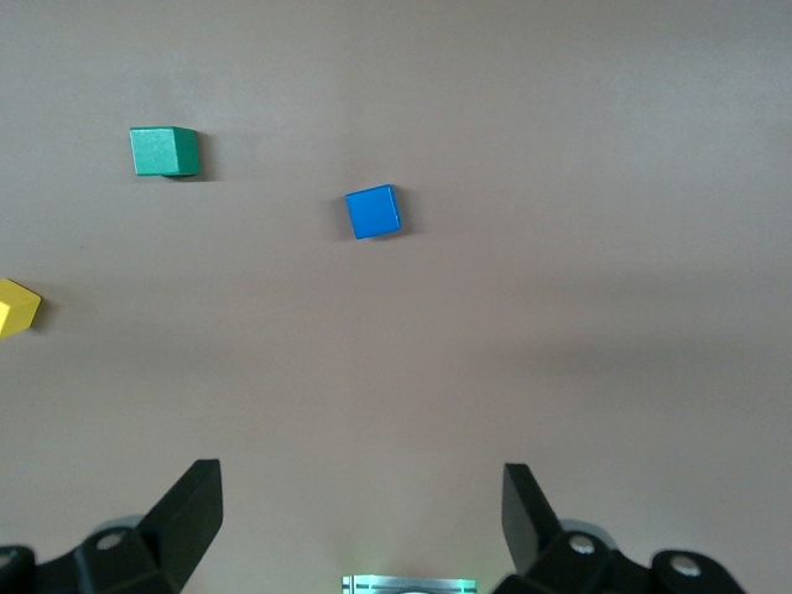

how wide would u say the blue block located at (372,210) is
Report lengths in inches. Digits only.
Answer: 2.1
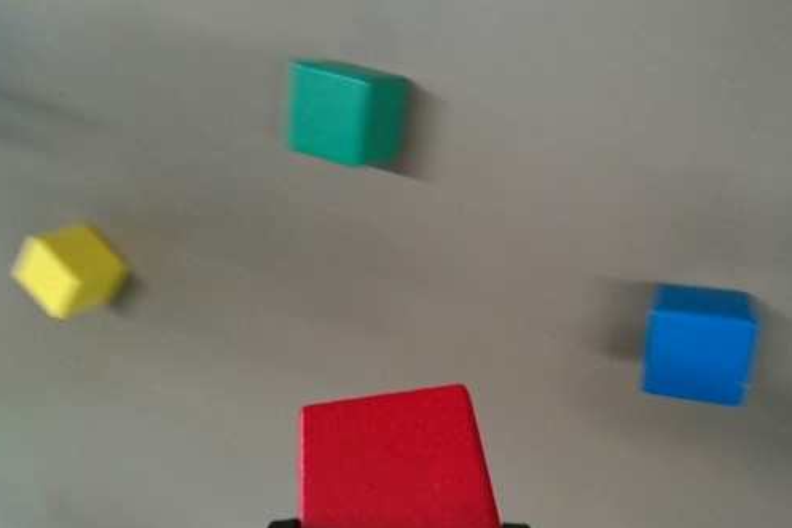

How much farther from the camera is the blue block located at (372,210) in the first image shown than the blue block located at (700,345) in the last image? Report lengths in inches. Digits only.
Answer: 7.8
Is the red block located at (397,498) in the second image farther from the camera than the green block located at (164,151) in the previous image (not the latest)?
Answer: no
